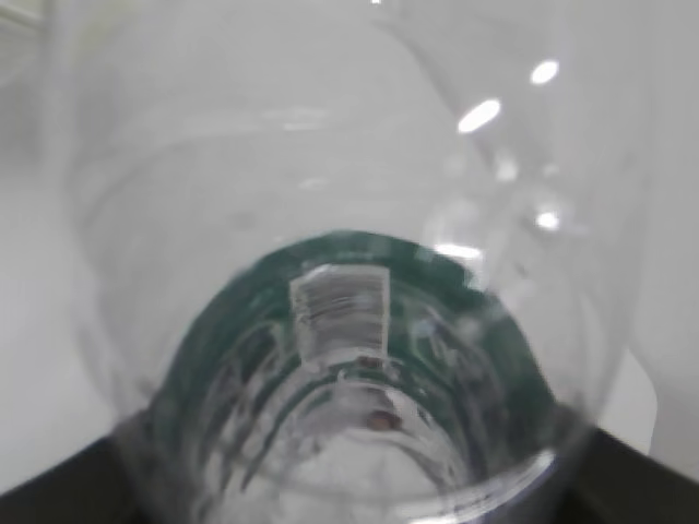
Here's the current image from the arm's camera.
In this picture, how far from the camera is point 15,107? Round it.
30 centimeters
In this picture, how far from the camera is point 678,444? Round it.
53 centimeters
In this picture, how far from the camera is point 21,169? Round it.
29 centimeters
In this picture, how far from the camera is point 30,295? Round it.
27 centimeters
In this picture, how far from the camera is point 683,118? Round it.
40 centimeters
